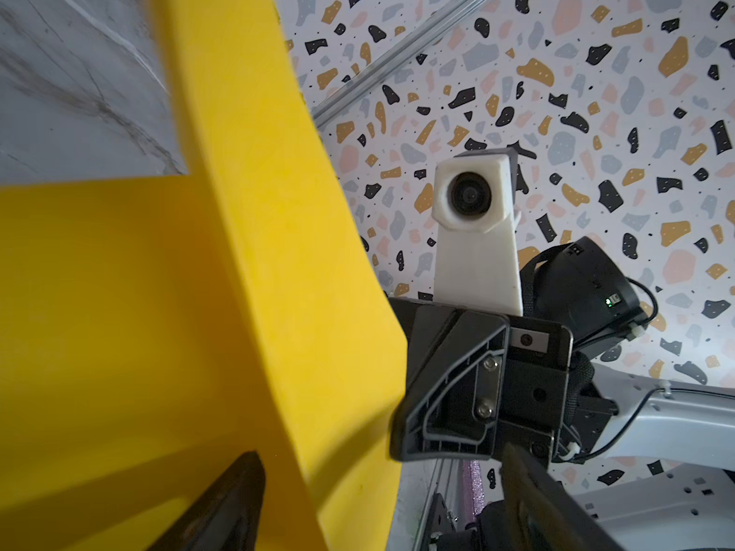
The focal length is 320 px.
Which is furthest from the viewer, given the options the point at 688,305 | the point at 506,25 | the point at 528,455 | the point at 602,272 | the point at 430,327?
the point at 506,25

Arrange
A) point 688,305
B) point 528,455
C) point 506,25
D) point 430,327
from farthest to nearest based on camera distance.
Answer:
point 506,25 > point 688,305 > point 430,327 > point 528,455

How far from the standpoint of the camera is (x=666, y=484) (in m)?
0.305

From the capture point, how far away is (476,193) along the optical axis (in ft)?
0.507

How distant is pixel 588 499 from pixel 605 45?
73.3 centimetres

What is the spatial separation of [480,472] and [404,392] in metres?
0.661

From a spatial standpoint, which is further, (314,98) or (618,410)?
(314,98)

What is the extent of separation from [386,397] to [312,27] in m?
0.647

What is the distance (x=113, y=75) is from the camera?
0.295m

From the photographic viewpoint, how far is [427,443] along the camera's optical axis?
11.9 centimetres

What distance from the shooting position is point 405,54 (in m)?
0.693

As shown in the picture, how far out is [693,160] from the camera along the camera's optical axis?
57.2cm

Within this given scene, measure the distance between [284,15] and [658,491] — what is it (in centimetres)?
77.0

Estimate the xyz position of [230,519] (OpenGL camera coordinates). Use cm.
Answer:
(-3.2, -5.4, -7.4)

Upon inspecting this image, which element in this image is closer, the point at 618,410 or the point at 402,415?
the point at 402,415

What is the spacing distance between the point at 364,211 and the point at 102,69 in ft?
1.694

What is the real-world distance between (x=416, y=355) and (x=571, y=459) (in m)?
0.210

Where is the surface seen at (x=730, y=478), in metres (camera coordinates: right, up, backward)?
(0.351, -0.183, -0.278)

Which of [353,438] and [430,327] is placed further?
[430,327]

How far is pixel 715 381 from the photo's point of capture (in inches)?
22.49

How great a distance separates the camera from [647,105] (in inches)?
23.21

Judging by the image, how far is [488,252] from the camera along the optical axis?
0.532 feet

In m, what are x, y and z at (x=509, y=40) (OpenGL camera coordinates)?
(0.291, 0.447, -0.652)
